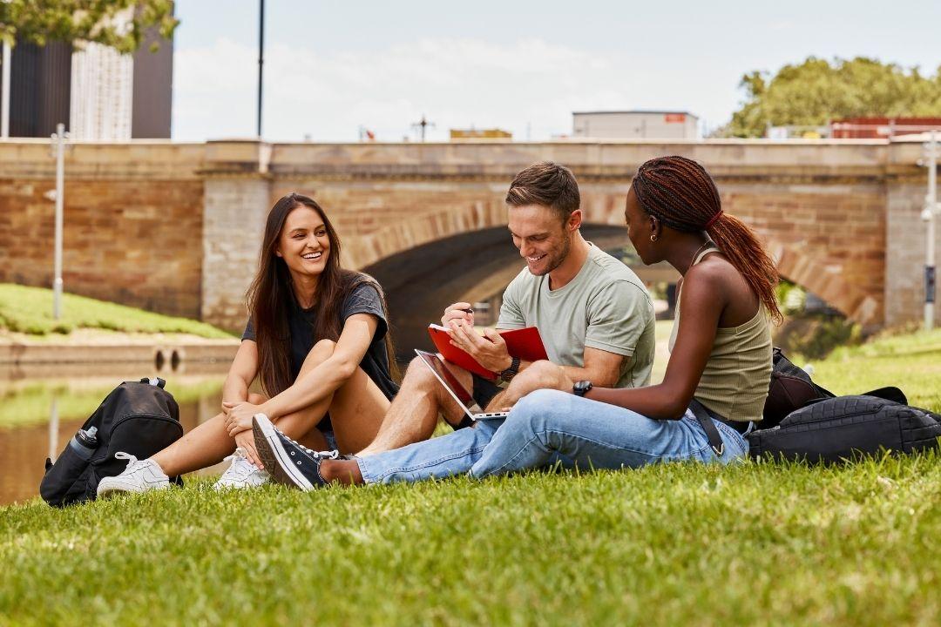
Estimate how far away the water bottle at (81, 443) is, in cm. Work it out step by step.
Edge pixels: (83, 428), (83, 460)
Real span ~ 12.8 cm
Apparent span = 460 - 428 = 32 px
Focal length ~ 1210 px
Distance from the camera = focal length * real span / apparent span = 1210 * 12.8 / 32 = 484.0 cm
